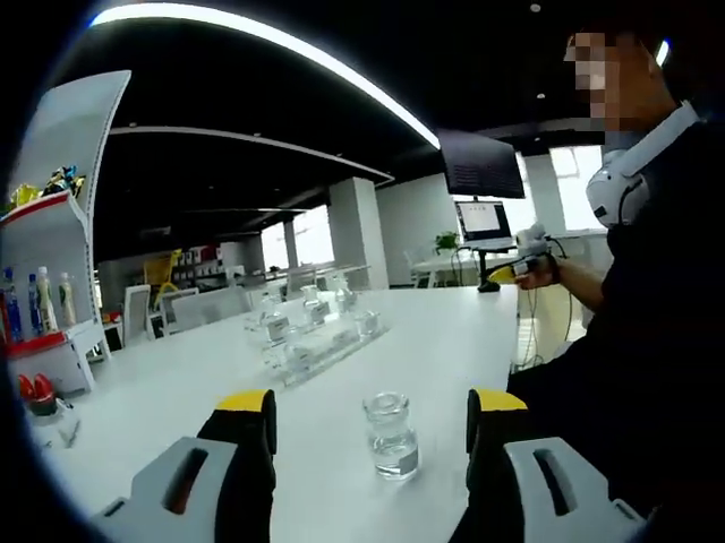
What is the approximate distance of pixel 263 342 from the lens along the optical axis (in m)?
0.414

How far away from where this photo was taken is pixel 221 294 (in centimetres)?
111.3

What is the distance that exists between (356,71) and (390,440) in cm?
235.6

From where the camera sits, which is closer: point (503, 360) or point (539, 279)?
point (503, 360)

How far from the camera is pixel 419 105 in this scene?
2.632 metres

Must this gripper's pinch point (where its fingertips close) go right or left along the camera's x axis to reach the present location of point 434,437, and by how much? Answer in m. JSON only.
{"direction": "right", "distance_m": 0.075}

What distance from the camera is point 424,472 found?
17.0 centimetres

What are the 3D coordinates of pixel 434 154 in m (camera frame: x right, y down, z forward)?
(1.301, -2.456, 4.294)

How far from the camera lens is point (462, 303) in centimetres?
77.2

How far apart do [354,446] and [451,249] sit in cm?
314.2

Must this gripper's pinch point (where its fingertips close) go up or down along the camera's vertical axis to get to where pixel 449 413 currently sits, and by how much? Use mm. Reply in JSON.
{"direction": "down", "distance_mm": 126}

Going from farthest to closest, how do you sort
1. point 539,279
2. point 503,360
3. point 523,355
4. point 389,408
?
point 523,355 > point 539,279 > point 503,360 > point 389,408

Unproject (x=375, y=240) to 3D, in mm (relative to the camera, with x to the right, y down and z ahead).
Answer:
(111, -733, 4957)

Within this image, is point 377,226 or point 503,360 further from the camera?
point 377,226

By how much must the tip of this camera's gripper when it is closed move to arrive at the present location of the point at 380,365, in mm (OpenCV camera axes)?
(21, 121, 309)

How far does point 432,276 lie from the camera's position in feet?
8.397

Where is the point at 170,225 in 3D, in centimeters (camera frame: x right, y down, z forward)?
(-501.2, -125.4, 436.5)

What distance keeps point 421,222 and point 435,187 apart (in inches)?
34.72

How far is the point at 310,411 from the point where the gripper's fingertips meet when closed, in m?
0.250

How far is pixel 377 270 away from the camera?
16.130ft

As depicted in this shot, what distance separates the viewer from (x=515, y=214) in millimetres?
3996

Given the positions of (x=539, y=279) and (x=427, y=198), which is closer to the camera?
(x=539, y=279)

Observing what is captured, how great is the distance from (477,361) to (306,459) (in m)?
0.318

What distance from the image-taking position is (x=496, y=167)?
42.67 inches

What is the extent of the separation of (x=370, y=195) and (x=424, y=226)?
141.0cm

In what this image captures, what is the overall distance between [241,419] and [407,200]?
18.940 feet

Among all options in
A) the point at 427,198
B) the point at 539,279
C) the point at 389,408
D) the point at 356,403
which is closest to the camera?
the point at 389,408
